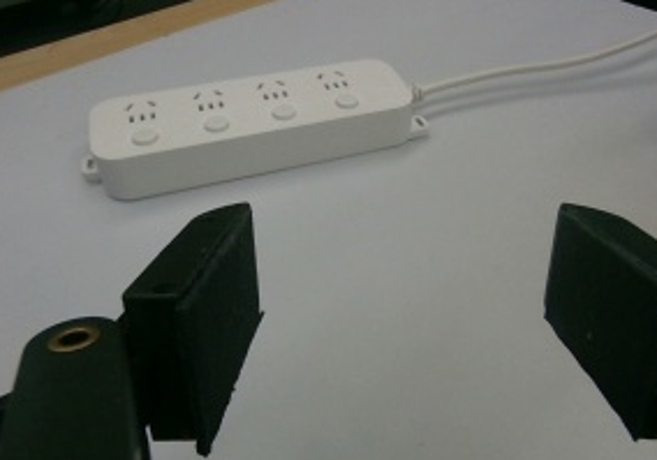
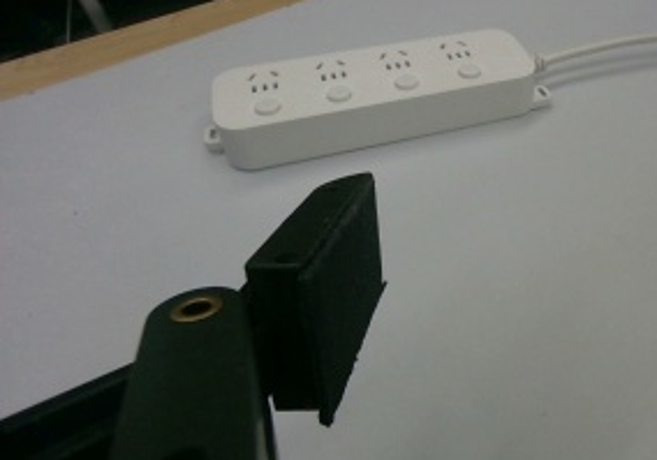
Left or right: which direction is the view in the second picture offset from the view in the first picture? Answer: left
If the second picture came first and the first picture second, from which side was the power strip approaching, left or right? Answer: right
